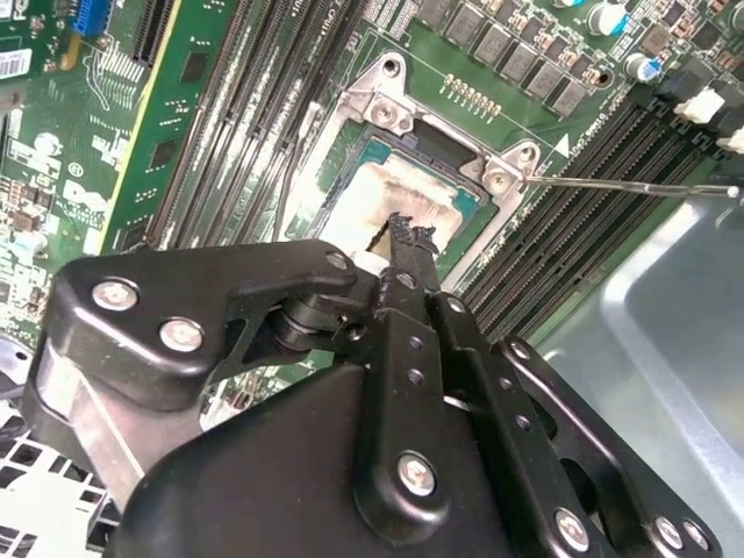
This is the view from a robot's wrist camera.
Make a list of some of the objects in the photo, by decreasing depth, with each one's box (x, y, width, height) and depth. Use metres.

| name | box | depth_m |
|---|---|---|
| white perforated panel | [0, 401, 119, 157] | 0.227 |
| black memory slot | [465, 101, 239, 241] | 0.180 |
| silver metal panel | [539, 200, 205, 356] | 0.159 |
| silver capacitor | [624, 53, 39, 30] | 0.140 |
| black memory slot | [133, 0, 41, 67] | 0.133 |
| silver capacitor | [586, 2, 44, 34] | 0.132 |

